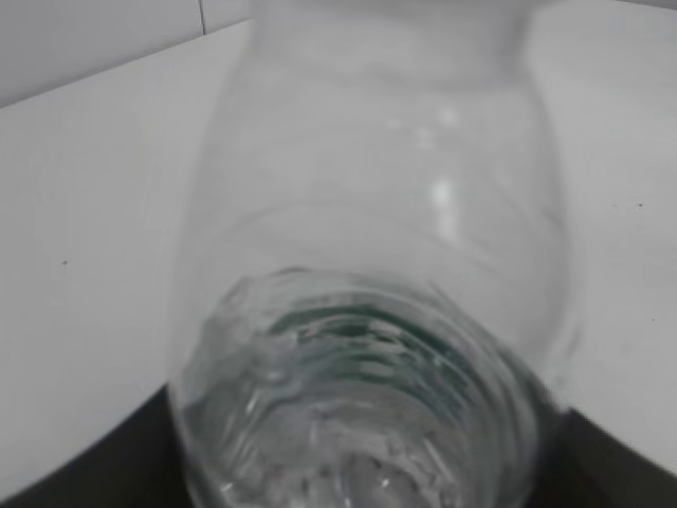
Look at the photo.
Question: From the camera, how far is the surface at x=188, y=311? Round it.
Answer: about 23 cm

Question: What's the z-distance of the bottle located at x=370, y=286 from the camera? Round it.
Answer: about 24 cm

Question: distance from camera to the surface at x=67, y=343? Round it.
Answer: about 21 cm

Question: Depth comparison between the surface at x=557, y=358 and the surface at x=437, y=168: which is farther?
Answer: the surface at x=437, y=168

